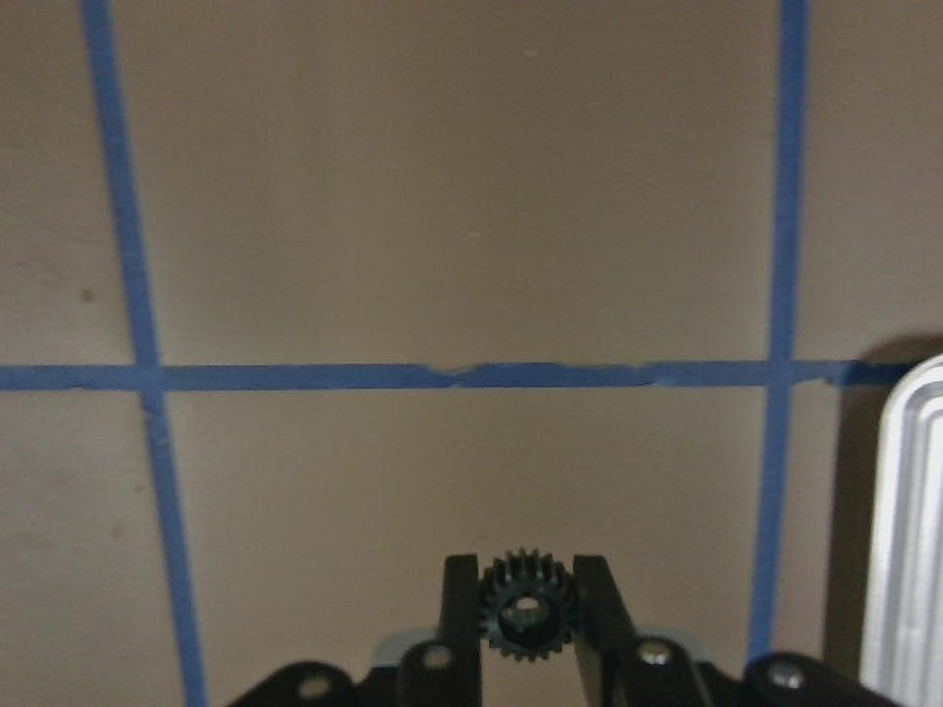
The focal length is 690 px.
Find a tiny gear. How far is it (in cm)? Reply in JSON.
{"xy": [538, 589], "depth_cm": 13.6}
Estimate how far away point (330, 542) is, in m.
0.284
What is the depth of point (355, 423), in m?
0.271
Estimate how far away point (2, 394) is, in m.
0.270
